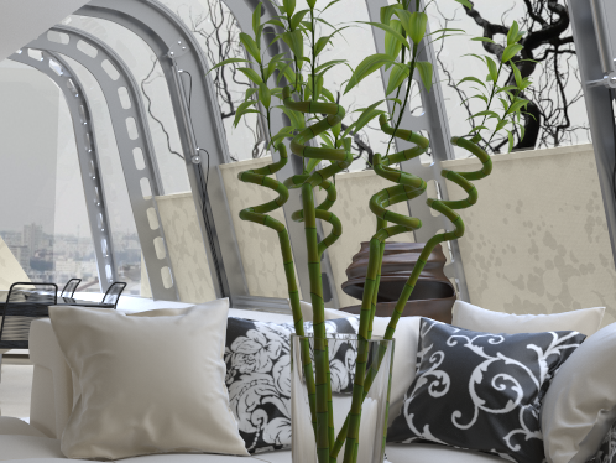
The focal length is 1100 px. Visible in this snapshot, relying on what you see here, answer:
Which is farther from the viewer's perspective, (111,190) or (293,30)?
(111,190)

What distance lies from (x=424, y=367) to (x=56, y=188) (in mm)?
8803

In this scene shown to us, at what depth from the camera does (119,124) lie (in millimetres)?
10405

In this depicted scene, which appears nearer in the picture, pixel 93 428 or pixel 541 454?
pixel 93 428

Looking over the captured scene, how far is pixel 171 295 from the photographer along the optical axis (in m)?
10.6

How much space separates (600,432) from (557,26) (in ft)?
8.97

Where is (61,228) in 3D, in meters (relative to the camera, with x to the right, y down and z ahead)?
(-2.76, -0.04, 12.11)

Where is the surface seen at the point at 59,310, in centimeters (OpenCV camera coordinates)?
(-81, 26, 355)

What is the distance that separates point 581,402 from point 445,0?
3.35 metres

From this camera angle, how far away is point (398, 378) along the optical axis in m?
3.89

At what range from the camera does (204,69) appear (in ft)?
29.6

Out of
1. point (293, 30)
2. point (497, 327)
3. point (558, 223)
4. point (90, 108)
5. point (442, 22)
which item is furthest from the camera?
point (90, 108)

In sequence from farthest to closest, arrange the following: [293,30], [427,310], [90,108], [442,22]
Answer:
1. [90,108]
2. [442,22]
3. [427,310]
4. [293,30]

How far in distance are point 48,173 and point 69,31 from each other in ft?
7.33

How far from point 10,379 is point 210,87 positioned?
3148mm

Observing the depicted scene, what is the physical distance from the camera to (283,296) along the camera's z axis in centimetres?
867

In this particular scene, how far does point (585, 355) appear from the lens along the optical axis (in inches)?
138

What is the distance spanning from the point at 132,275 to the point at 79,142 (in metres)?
1.54

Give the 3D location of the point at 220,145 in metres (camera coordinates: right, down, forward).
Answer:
(-0.72, -0.71, 9.09)

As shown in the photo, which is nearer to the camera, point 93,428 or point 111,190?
point 93,428

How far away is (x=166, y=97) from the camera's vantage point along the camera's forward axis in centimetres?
990

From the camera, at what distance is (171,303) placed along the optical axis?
10140 millimetres

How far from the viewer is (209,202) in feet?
29.8
